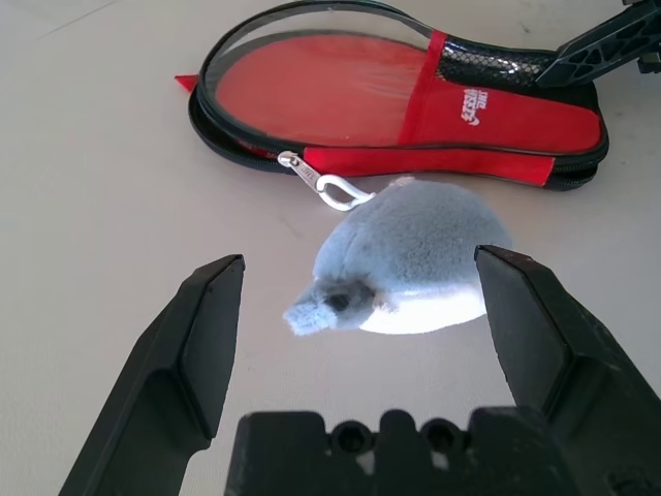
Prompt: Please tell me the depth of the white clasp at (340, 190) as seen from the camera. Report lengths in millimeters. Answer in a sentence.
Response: The distance from the camera to the white clasp at (340, 190) comes out to 249 millimetres.

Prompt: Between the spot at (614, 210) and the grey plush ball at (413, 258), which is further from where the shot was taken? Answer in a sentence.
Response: Of the grey plush ball at (413, 258) and the spot at (614, 210), the one farther from the camera is the spot at (614, 210).

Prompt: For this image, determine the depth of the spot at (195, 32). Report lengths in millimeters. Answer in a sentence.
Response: The spot at (195, 32) is at a depth of 363 millimetres.

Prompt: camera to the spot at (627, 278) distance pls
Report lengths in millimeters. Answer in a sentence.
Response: In camera coordinates, the spot at (627, 278) has a depth of 229 millimetres.

